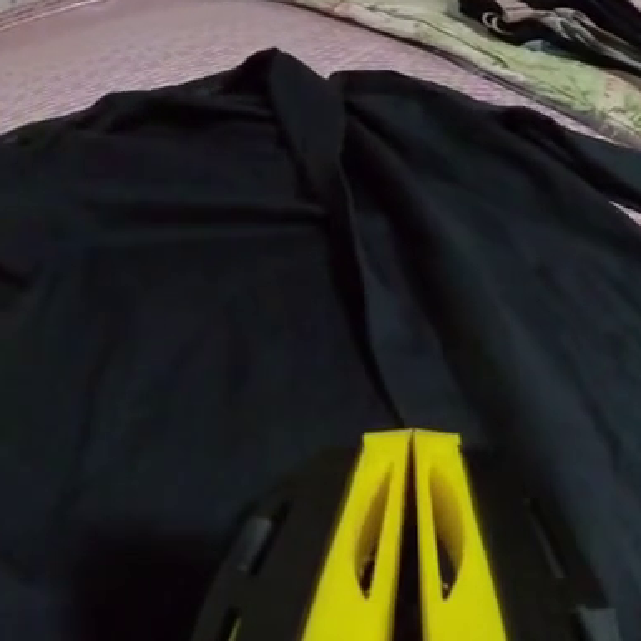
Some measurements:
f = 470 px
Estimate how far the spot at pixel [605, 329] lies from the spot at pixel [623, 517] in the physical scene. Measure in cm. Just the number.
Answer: 11.3
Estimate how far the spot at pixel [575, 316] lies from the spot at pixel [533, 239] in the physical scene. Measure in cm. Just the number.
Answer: 6.7
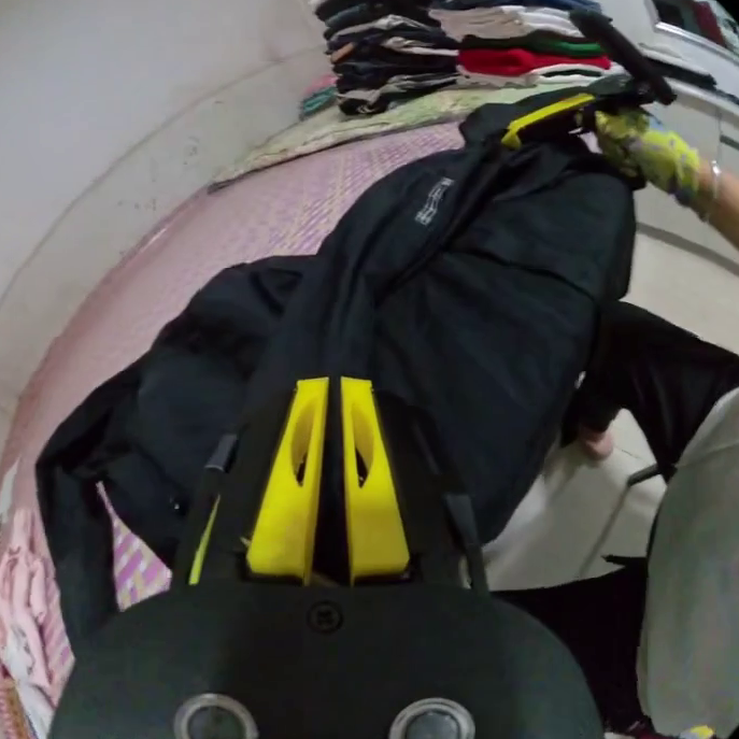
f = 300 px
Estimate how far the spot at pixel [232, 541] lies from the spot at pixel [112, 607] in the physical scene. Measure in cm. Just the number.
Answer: 26.1
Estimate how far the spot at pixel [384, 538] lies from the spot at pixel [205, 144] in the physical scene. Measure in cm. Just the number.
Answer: 205.2
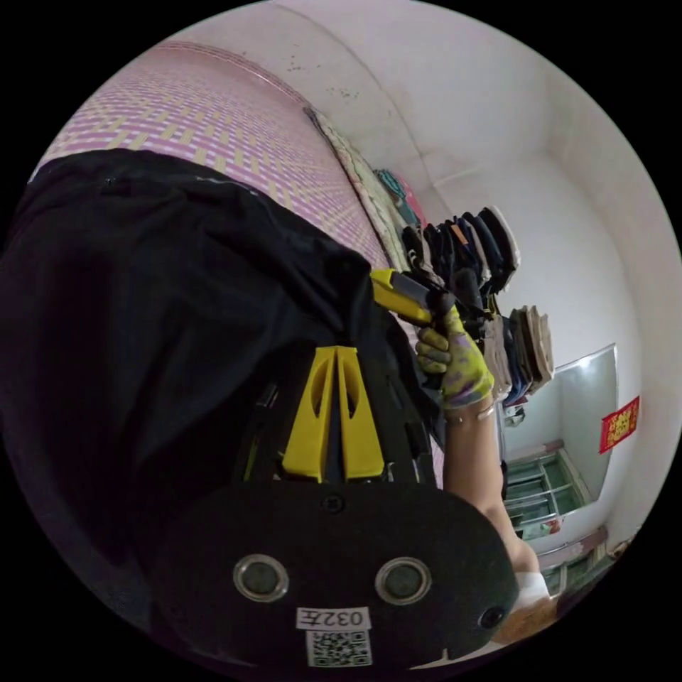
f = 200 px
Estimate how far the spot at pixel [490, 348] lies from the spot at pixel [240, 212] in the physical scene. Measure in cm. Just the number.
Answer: 73.3
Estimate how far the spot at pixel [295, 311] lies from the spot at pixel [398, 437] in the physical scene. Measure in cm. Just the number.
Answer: 13.9
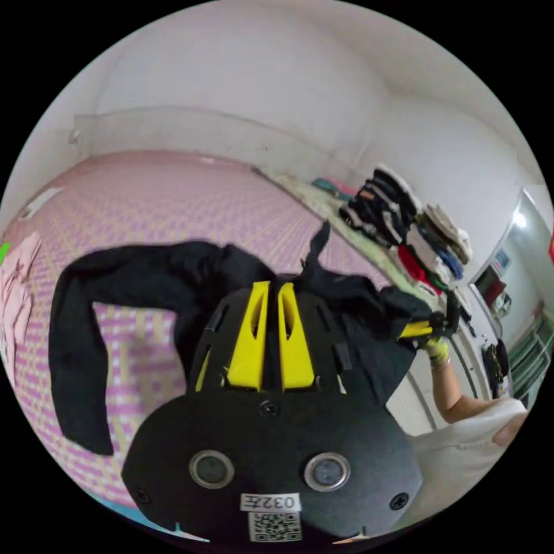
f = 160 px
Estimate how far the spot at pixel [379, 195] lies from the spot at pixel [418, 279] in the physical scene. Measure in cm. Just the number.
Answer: 51.3
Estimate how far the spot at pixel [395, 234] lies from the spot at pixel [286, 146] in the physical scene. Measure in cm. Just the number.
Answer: 139.7
